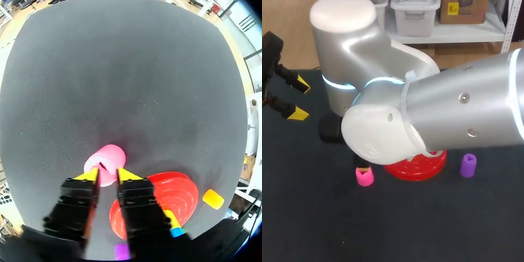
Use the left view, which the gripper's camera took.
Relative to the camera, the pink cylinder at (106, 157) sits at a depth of 4 in.
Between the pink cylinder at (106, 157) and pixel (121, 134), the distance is 2 in.
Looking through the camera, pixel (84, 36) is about 5 in away.
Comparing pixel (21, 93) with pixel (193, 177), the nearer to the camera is pixel (21, 93).
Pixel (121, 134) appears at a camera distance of 6 in.
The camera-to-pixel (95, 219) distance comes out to 6 in.
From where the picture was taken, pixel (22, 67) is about 5 in away.
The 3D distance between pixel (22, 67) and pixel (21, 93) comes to 2 in.
